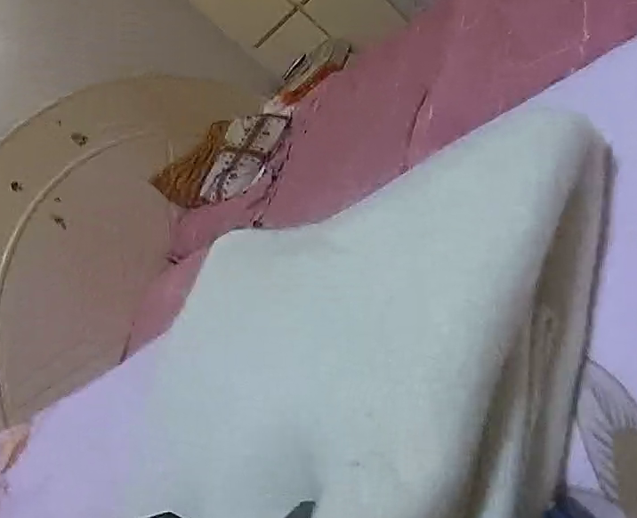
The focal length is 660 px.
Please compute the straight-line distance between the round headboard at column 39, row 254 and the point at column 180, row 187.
53.1 cm.
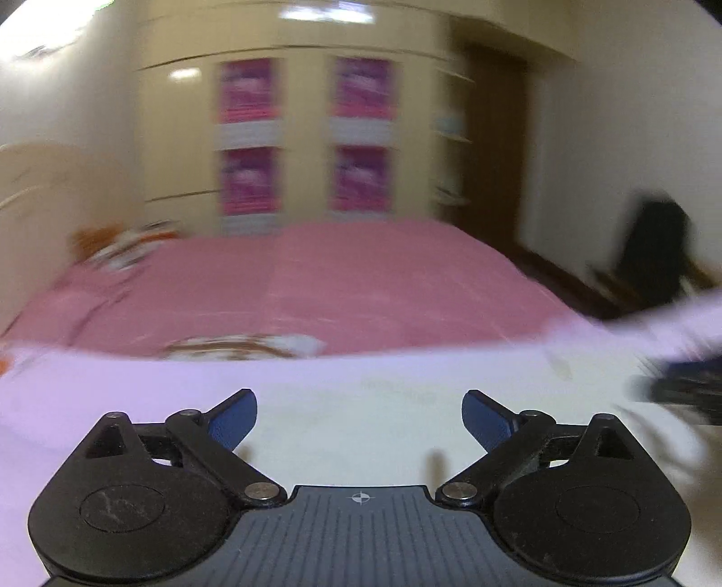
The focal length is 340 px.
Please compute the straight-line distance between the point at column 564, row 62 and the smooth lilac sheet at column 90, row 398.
365.4 cm.
